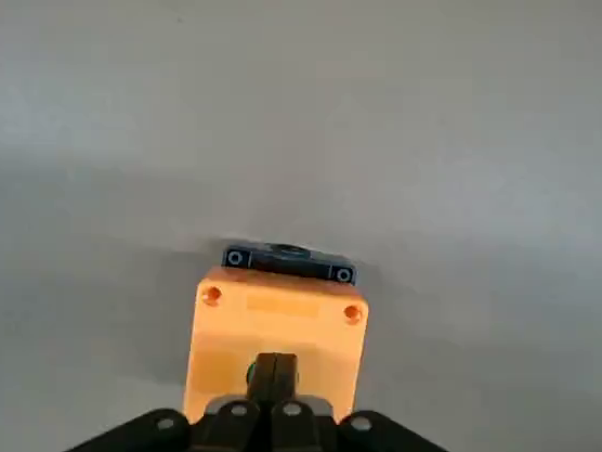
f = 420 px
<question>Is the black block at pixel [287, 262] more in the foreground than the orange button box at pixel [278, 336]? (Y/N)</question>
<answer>N.</answer>
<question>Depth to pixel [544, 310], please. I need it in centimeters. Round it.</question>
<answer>26</answer>
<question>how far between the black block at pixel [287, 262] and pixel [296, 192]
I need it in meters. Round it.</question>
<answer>0.05</answer>
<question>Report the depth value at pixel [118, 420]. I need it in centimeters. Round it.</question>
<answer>25</answer>
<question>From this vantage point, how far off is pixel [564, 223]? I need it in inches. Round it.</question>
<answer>10</answer>
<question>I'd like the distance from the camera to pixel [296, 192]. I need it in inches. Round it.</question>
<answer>10</answer>
